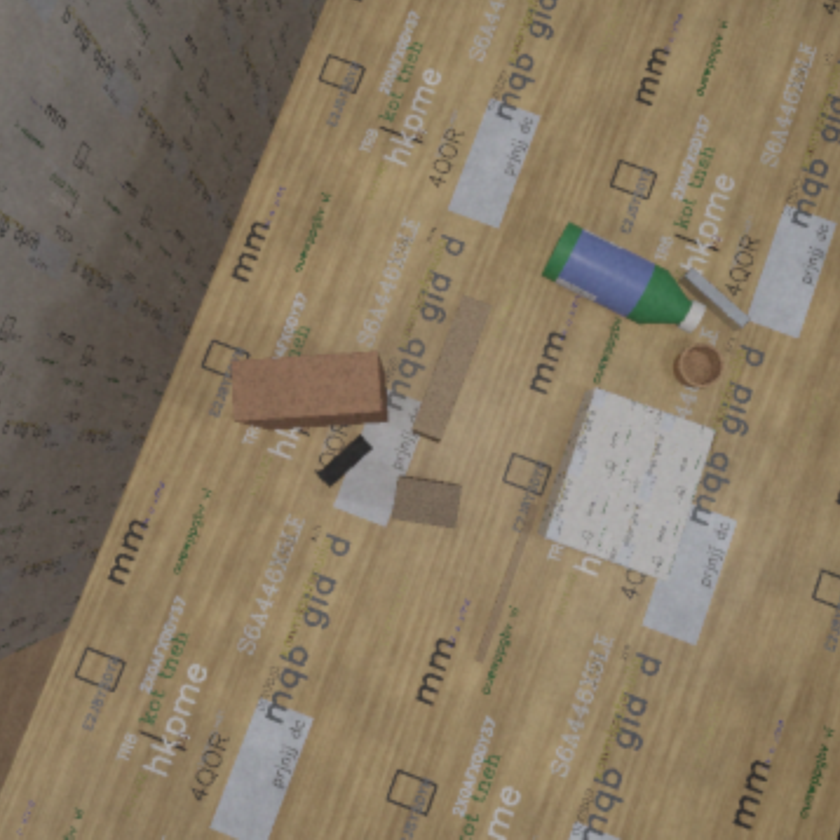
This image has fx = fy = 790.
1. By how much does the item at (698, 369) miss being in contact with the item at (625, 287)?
~1.1 centimetres
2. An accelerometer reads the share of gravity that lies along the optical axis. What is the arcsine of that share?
~87 degrees
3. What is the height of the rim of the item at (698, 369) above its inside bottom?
~2.1 centimetres
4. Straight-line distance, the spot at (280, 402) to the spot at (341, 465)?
~15.1 centimetres
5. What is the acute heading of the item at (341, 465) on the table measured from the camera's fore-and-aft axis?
~46 degrees
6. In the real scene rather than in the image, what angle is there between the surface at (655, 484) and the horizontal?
~0 degrees
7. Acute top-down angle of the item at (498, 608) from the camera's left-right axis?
~69 degrees
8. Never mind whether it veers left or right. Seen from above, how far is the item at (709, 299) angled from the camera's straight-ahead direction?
~48 degrees
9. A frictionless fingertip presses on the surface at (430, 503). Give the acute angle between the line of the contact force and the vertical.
~0 degrees
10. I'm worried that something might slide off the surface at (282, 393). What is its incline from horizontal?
~0 degrees
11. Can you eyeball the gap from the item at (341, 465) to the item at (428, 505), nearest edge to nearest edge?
~3.8 centimetres
